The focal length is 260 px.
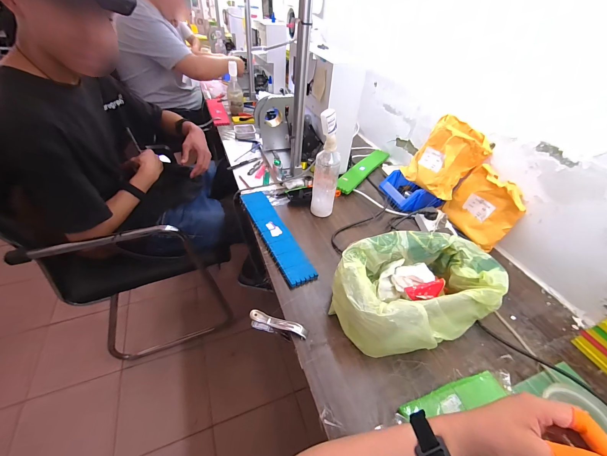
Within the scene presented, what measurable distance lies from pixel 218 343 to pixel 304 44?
1.054m

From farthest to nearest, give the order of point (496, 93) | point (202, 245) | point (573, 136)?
point (202, 245), point (496, 93), point (573, 136)

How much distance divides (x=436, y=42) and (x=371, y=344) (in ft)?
2.802

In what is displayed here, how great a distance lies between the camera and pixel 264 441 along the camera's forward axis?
0.919 metres

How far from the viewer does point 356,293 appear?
1.457 ft

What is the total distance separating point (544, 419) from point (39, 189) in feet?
3.315

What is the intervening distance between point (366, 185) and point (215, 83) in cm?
126.6

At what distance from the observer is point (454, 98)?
2.432 feet

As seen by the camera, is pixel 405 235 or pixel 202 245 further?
pixel 202 245

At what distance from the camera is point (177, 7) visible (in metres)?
1.197

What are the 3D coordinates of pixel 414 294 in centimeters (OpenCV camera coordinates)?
(20.3, 12.2, 48.5)

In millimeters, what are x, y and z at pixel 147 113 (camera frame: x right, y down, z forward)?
(-526, -387, 894)

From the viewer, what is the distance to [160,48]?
1.131 m

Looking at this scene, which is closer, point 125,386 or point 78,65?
point 78,65

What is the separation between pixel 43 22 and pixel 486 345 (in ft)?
3.376

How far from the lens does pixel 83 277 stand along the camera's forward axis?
75.7 cm

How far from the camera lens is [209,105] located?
125.9 centimetres

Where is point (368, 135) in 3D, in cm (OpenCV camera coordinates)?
(27.1, -38.8, 110.7)

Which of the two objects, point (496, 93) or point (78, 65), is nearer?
point (78, 65)

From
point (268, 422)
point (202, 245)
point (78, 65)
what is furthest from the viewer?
point (268, 422)

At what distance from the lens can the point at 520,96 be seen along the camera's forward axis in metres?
0.590

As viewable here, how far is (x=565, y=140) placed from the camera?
0.525m

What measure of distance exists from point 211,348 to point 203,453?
1.062 ft
